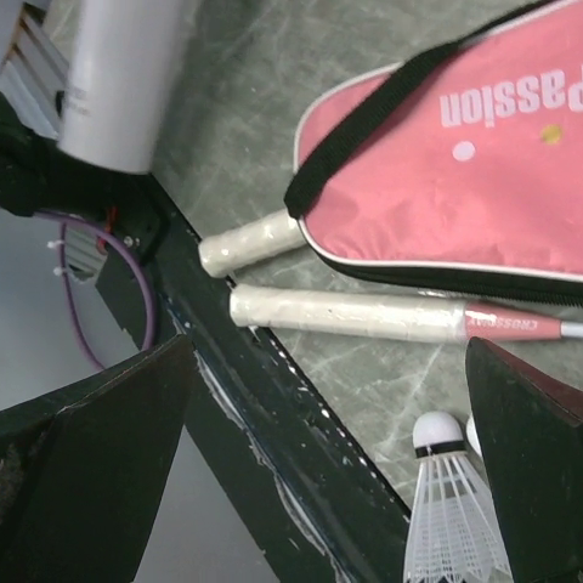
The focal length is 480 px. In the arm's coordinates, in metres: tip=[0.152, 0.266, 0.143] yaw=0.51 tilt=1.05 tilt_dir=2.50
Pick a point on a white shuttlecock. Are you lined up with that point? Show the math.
White shuttlecock: pixel (453, 541)
Where the gripper would land, going straight down: (463, 334)
Gap right in the picture ≈ 0.005 m, ignoring height (the point only appears left of the landing spot because of the viewpoint)
Gap up in the picture ≈ -0.092 m
Picture right, in the arm's axes = (cos(yaw), sin(yaw)) = (cos(0.51), sin(0.51)) = (0.873, 0.488)
Picture up, in the arm's axes = (-sin(yaw), cos(yaw)) = (-0.488, 0.873)
Move = gap right * picture right + gap up * picture up = 0.005 * (0.873, 0.488) + (-0.092) * (-0.488, 0.873) = (0.049, -0.078) m
Target = tip + move = (0.152, 0.266) + (0.049, -0.078) = (0.201, 0.188) m
Length of the move = sqrt(0.049^2 + (-0.078)^2) = 0.092 m
Lined up (within 0.02 m)? 0.092 >= 0.02, so no
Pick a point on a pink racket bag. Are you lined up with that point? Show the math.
Pink racket bag: pixel (535, 160)
Where the gripper would land, going straight down: (463, 334)
Gap right in the picture ≈ 0.038 m
Gap up in the picture ≈ 0.078 m
Picture right, in the arm's axes = (cos(yaw), sin(yaw)) = (cos(0.51), sin(0.51)) = (0.873, 0.488)
Picture up, in the arm's axes = (-sin(yaw), cos(yaw)) = (-0.488, 0.873)
Move = gap right * picture right + gap up * picture up = 0.038 * (0.873, 0.488) + 0.078 * (-0.488, 0.873) = (-0.005, 0.087) m
Target = tip + move = (0.152, 0.266) + (-0.005, 0.087) = (0.147, 0.353) m
Length of the move = sqrt((-0.005)^2 + 0.087^2) = 0.087 m
Lined up (within 0.02 m)? 0.087 >= 0.02, so no
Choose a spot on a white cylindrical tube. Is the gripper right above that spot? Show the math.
White cylindrical tube: pixel (126, 45)
Where the gripper would land, going straight down: (463, 334)
Gap right in the picture ≈ -0.221 m
Gap up in the picture ≈ 0.196 m
Picture right, in the arm's axes = (cos(yaw), sin(yaw)) = (cos(0.51), sin(0.51)) = (0.873, 0.488)
Picture up, in the arm's axes = (-sin(yaw), cos(yaw)) = (-0.488, 0.873)
Move = gap right * picture right + gap up * picture up = -0.221 * (0.873, 0.488) + 0.196 * (-0.488, 0.873) = (-0.289, 0.063) m
Target = tip + move = (0.152, 0.266) + (-0.289, 0.063) = (-0.137, 0.329) m
Length of the move = sqrt((-0.289)^2 + 0.063^2) = 0.296 m
Lined up (within 0.02 m)? 0.296 >= 0.02, so no
